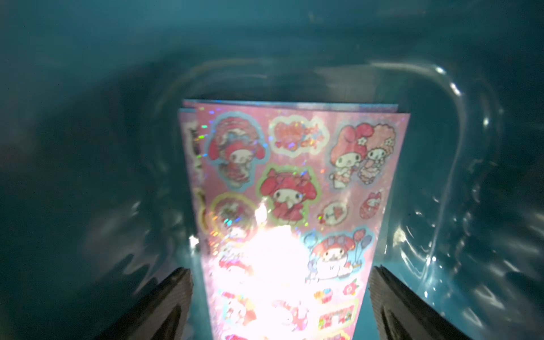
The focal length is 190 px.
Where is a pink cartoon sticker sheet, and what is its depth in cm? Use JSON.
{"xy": [299, 169], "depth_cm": 8.4}
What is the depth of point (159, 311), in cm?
7.6
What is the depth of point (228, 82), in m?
0.074
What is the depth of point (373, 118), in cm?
7.9
